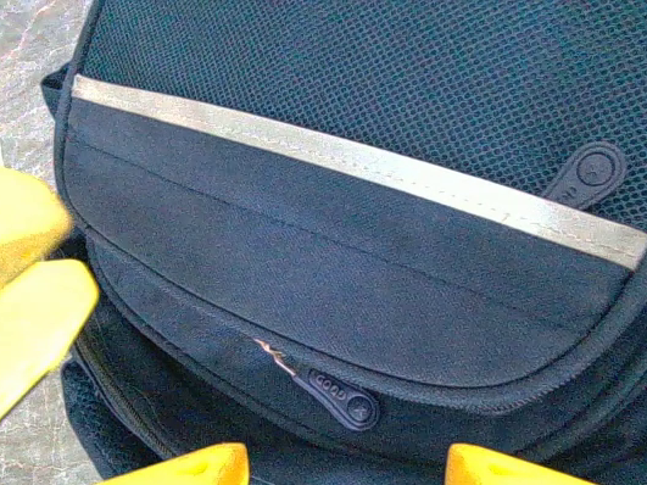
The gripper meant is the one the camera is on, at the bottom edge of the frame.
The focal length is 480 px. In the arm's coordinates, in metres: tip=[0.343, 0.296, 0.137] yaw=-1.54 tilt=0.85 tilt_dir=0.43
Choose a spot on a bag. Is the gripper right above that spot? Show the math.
Bag: at (386, 232)
Where the gripper would land: (431, 457)
Error right in the image ≈ -0.001 m
Error up in the image ≈ 0.063 m
Image right, in the arm's axes = (cos(yaw), sin(yaw)) = (cos(-1.54), sin(-1.54)) = (0.031, -1.000)
Image up, in the arm's axes = (-sin(yaw), cos(yaw)) = (1.000, 0.031)
Move = error right · image right + error up · image up = -0.001 · (0.031, -1.000) + 0.063 · (1.000, 0.031) = (0.063, 0.003) m
Target = tip + move = (0.343, 0.296) + (0.063, 0.003) = (0.406, 0.299) m
Distance to move = √(0.063² + 0.003²) = 0.063 m
Lined up (within 0.02 m)? 0.063 ≥ 0.02, so no
